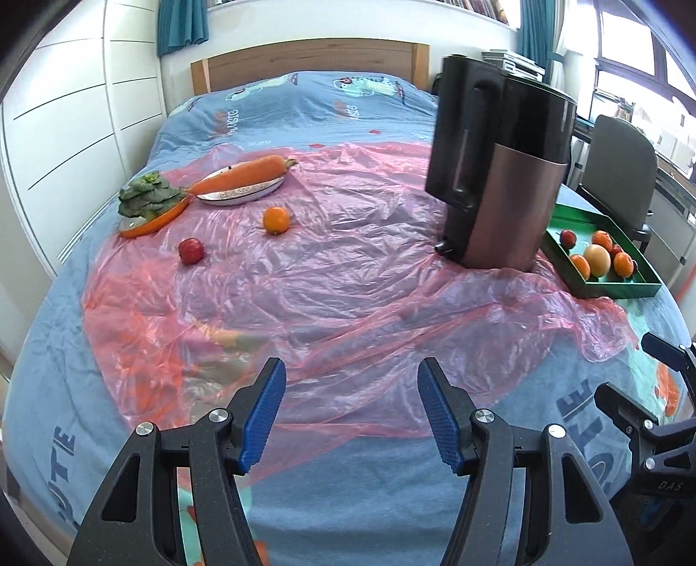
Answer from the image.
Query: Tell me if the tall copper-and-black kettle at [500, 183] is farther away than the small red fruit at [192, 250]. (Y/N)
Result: N.
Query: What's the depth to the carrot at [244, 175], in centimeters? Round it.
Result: 43
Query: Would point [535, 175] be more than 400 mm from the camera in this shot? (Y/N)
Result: N.
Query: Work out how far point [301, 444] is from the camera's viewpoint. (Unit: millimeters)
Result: 165
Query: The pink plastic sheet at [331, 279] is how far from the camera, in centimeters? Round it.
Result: 28
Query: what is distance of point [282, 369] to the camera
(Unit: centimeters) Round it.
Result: 11
